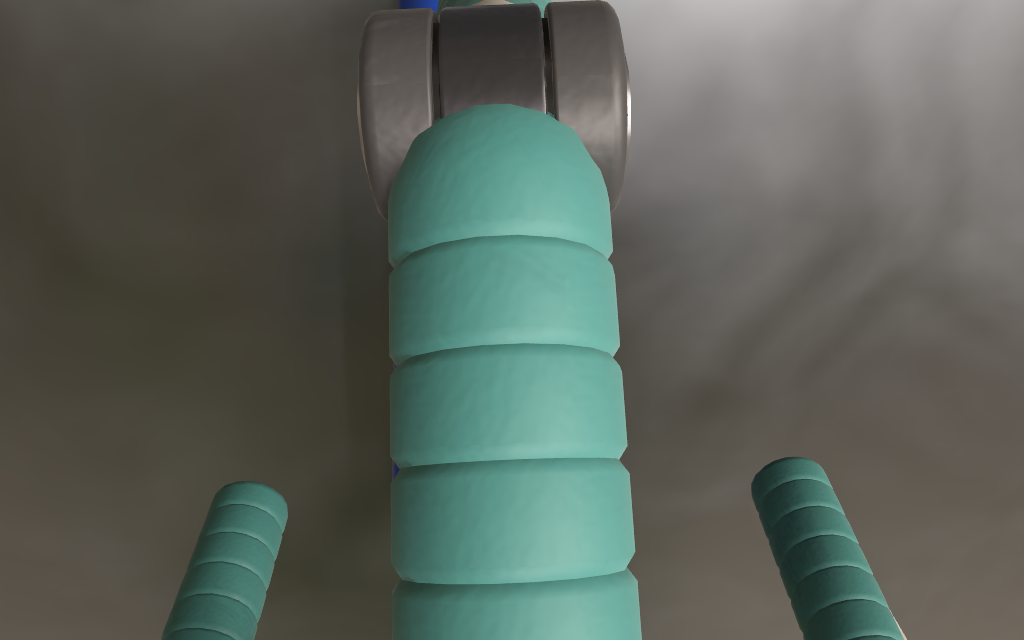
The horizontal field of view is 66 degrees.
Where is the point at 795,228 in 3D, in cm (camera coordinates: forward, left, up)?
(15.1, -5.4, 1.7)

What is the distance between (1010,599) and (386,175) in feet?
0.824

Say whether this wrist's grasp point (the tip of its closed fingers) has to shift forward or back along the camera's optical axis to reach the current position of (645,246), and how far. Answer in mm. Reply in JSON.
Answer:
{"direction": "forward", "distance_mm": 20}

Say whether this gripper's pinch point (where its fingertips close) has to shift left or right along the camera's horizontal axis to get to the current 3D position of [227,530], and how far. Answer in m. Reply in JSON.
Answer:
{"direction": "left", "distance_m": 0.049}

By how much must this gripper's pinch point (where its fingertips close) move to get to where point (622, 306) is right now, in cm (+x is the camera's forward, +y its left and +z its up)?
(2.9, -2.2, 1.1)

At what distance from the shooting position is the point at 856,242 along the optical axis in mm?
154

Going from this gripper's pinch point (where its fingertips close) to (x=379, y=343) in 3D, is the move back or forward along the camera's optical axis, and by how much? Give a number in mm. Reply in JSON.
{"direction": "forward", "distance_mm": 33}

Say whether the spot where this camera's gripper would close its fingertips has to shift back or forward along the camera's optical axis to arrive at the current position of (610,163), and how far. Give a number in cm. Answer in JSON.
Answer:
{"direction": "back", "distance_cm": 8.5}

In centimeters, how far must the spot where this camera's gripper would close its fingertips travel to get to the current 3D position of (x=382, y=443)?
6.2

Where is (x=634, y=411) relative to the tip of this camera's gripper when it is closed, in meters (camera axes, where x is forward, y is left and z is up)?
(0.047, -0.028, -0.012)

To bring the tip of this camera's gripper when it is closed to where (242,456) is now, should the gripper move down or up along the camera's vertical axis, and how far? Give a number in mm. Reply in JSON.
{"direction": "down", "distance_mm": 24}

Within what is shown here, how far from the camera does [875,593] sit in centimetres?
12.3

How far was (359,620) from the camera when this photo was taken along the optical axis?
8.90 inches

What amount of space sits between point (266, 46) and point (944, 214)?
126 mm

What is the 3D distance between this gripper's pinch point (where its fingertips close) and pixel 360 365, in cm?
4.9

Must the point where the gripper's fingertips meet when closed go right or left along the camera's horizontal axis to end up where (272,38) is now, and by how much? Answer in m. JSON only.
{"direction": "left", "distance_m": 0.039}

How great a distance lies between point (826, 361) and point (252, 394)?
12.5cm

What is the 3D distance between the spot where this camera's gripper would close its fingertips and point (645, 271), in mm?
40

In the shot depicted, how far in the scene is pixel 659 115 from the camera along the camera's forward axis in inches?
5.39

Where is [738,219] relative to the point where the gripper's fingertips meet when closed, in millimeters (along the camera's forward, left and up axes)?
(17, -43, 27)
